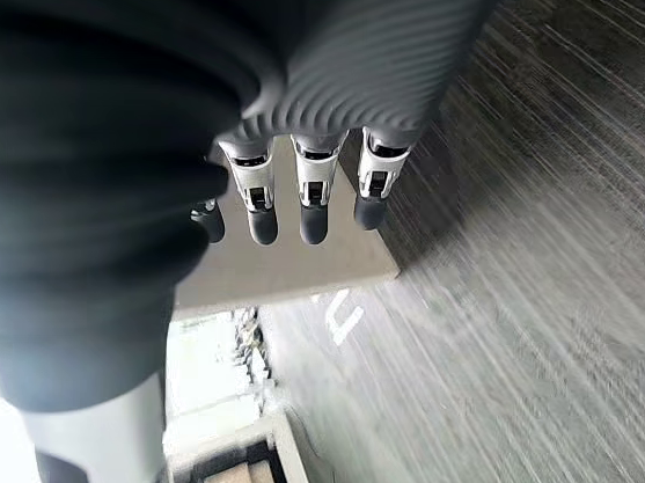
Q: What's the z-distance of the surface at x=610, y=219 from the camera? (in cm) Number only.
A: 48.7
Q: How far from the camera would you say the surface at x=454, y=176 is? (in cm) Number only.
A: 66.3
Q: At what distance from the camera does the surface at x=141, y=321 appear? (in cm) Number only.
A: 6.0
